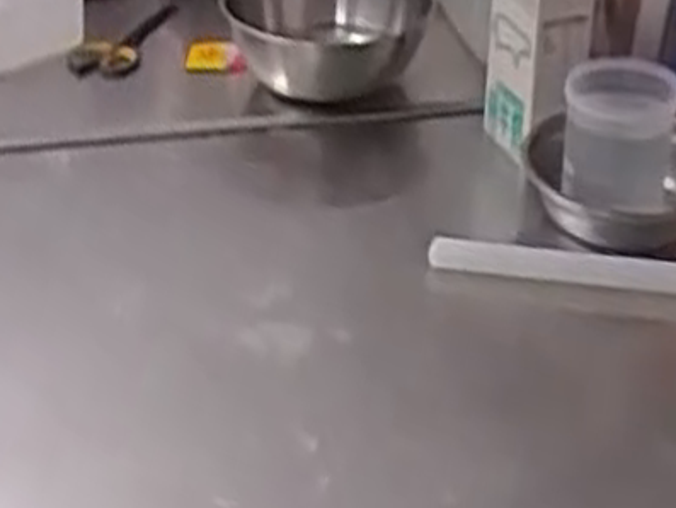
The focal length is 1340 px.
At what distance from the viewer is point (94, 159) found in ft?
4.572

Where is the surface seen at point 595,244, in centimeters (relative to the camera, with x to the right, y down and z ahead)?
(22.4, -0.8, 116.0)

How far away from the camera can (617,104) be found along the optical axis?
1148 mm

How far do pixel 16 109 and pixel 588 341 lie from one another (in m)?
0.678

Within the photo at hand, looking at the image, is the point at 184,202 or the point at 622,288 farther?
the point at 184,202

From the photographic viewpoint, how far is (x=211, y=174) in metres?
1.381

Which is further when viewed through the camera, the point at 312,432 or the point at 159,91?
the point at 159,91

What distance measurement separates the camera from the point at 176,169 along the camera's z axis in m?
1.386

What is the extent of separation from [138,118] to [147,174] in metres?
0.117

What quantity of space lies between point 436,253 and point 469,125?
0.275 meters

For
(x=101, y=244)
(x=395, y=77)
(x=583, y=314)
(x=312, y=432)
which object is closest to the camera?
(x=312, y=432)

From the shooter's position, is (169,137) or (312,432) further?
(169,137)

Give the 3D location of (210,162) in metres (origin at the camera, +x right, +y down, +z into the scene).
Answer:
(-0.132, -0.094, 1.383)

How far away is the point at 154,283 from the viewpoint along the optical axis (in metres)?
1.170

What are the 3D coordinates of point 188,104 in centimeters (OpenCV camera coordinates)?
(-16.8, -16.8, 150.3)

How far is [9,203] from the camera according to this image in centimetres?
127.3

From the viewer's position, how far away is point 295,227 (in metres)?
1.310

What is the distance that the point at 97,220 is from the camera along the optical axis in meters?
1.267

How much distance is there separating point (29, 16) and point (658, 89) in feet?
2.435

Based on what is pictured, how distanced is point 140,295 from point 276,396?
203mm

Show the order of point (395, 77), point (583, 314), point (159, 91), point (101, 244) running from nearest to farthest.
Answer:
1. point (583, 314)
2. point (101, 244)
3. point (395, 77)
4. point (159, 91)

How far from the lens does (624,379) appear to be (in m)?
1.097

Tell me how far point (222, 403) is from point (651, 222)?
41.0 cm
